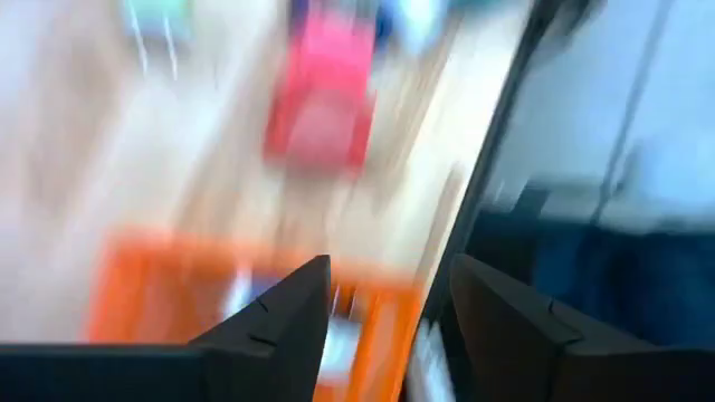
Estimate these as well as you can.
pixel column 196, row 246 z-depth: 20 centimetres
nearest to cam (pixel column 140, row 26|pixel column 242, row 297): pixel column 140, row 26
camera range to pixel column 310, row 255: 23 centimetres
